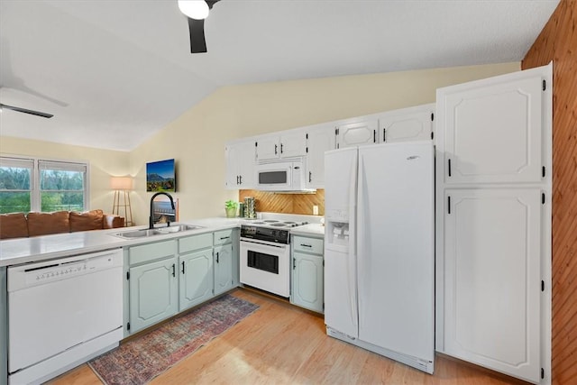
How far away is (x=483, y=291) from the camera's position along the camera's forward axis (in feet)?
5.66

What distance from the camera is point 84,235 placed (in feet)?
7.41

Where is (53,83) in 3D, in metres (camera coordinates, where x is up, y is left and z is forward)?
(1.51, 3.24, 3.32)

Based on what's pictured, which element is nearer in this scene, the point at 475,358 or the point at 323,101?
the point at 475,358

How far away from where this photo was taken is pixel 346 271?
210 centimetres

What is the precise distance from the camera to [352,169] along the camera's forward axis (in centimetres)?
204

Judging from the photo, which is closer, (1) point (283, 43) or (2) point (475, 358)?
(2) point (475, 358)

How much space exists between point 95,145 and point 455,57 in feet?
22.9

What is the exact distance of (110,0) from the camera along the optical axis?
205 cm

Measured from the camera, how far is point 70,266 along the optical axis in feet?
5.69

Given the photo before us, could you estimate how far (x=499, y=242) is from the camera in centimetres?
167

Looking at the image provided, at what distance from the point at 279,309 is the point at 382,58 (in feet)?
9.42

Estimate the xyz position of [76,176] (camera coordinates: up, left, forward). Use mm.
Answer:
(377, 4927, 5574)

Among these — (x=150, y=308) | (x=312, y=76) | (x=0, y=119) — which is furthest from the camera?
(x=0, y=119)

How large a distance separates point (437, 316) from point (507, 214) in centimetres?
92

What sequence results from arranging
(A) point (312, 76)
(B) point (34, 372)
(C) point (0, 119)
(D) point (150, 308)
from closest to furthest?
(B) point (34, 372)
(D) point (150, 308)
(A) point (312, 76)
(C) point (0, 119)

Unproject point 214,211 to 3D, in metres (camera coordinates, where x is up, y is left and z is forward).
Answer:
(-0.34, 1.35, 4.35)

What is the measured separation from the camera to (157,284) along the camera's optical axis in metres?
2.28

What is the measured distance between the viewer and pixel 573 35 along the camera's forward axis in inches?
52.4

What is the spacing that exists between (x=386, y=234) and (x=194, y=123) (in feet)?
13.7

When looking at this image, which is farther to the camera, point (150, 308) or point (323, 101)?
point (323, 101)

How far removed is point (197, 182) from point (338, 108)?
2.99 meters

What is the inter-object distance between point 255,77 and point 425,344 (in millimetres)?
3484
